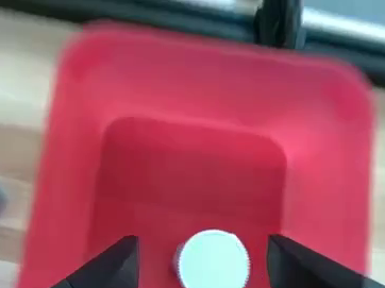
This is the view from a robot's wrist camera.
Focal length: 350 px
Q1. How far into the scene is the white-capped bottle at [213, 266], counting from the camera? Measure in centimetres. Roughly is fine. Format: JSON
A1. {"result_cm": 13}

